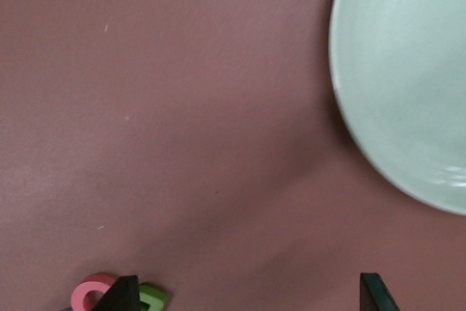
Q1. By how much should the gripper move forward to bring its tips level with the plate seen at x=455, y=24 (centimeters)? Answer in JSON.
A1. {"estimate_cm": 6.2}

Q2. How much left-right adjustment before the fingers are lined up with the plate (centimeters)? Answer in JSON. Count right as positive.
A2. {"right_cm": 11.5}

